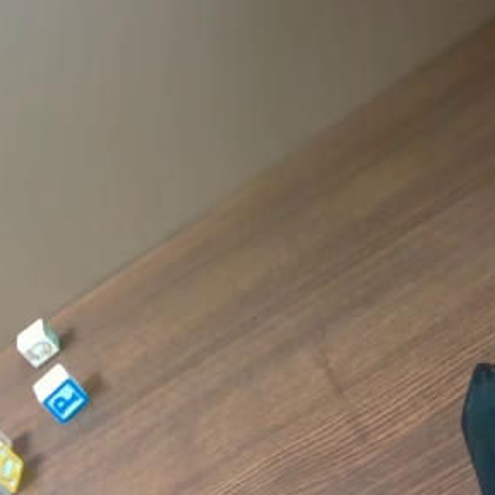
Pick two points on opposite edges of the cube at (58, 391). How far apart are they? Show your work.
True size ≈ 4.0 cm
Opposite edges: (44, 377), (78, 411)
Size in the image = √((78 - 44)² + (411 - 377)²) = 48 px
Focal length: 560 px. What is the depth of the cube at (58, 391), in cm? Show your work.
Depth = focal length × true size / size in the image = 560 × 4.0 / 48 = 46.7 cm
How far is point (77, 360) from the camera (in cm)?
52.5
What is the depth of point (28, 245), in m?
0.622
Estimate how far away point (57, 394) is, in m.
0.450
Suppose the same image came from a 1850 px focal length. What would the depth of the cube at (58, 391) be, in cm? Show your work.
Depth = focal length × true size / size in the image = 1850 × 4.0 / 48 = 154.2 cm
